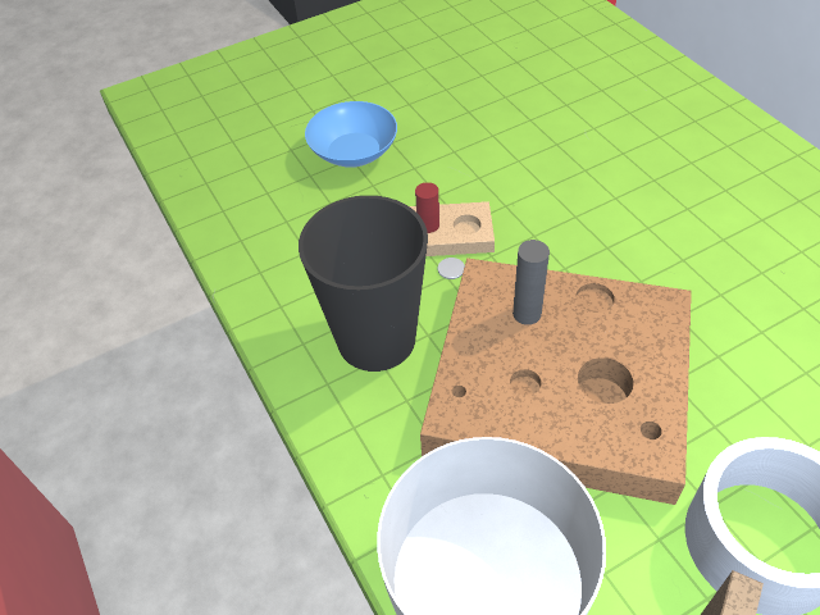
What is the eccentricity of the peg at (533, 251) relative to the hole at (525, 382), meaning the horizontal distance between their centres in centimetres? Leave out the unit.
6
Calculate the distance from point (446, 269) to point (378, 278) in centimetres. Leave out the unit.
7
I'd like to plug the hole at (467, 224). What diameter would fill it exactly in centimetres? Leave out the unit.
2
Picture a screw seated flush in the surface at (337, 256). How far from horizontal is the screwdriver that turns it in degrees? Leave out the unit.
7
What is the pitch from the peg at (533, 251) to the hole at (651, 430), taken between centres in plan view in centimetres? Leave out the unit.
12
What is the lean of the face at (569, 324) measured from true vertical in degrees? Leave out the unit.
90
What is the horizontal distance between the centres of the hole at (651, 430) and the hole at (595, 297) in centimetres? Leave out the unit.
11
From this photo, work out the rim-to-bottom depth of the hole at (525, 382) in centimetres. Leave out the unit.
1
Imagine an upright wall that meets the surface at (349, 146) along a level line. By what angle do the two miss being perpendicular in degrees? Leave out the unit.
0
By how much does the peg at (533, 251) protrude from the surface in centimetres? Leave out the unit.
7
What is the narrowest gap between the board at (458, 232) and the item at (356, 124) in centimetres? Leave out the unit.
6
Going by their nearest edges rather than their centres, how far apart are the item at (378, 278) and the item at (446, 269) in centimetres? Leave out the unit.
5
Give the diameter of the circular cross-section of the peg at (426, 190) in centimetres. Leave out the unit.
2
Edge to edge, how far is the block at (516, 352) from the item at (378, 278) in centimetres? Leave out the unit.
2
